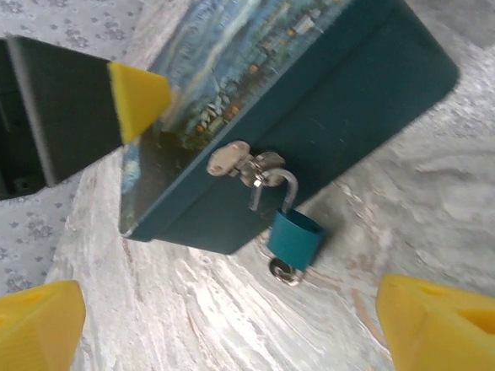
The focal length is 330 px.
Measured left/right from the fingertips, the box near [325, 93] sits 0.038m to the right.
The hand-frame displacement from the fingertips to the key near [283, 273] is 0.030m to the right, 0.056m down and 0.068m forward.
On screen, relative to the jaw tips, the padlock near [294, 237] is higher.
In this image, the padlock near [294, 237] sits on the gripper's right.
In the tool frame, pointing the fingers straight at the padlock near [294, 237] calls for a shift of 0.032m to the right and 0.025m down.
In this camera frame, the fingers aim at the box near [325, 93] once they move up.
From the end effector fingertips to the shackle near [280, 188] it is 0.087m.
